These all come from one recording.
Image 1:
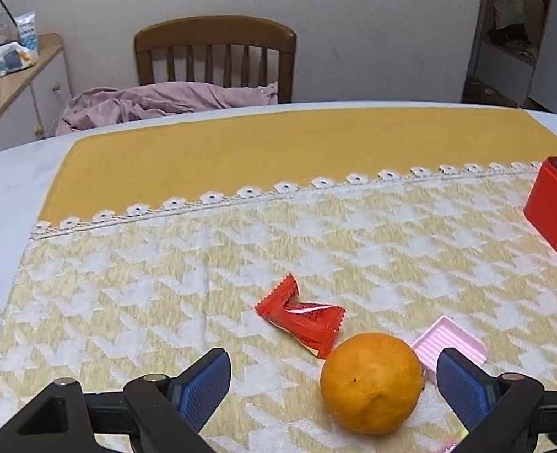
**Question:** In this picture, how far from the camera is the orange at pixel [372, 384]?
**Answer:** Roughly 18.0 cm from the viewpoint.

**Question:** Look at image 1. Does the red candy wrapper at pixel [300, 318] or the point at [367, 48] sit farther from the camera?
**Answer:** The point at [367, 48] is farther.

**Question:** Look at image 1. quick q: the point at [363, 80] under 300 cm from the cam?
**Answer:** yes

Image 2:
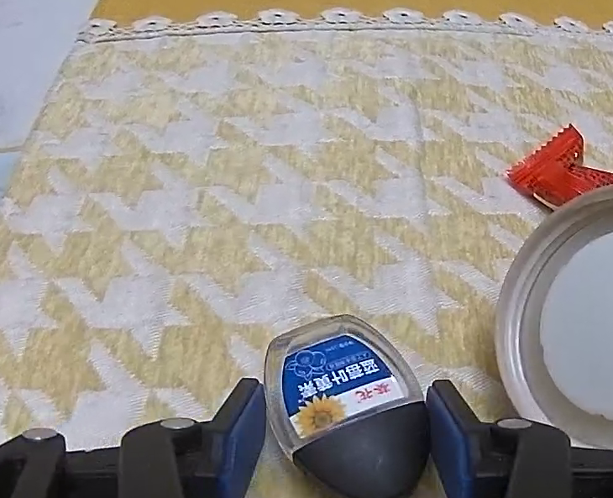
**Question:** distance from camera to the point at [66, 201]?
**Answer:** 23.7 cm, roughly.

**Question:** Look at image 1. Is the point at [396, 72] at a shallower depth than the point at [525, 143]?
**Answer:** no

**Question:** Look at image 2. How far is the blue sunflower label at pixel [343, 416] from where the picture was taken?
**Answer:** Its depth is about 14.3 cm.

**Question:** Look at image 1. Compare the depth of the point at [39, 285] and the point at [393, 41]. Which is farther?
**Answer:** The point at [393, 41] is the farther one.

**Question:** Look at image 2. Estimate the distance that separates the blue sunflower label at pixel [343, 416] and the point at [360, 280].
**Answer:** They're about 7.5 cm apart.

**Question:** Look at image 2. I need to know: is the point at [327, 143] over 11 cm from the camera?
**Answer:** yes

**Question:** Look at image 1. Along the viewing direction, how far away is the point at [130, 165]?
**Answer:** Depth: 43.4 cm.

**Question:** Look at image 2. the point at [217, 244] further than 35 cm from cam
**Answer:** no

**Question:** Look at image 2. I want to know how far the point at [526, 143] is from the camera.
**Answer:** Depth: 26.5 cm.

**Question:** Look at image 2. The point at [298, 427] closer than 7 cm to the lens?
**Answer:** no

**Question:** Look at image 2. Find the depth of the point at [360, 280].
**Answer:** Maybe 21.2 cm.

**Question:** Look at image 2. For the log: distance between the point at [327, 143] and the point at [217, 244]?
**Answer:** That's roughly 6.9 cm.

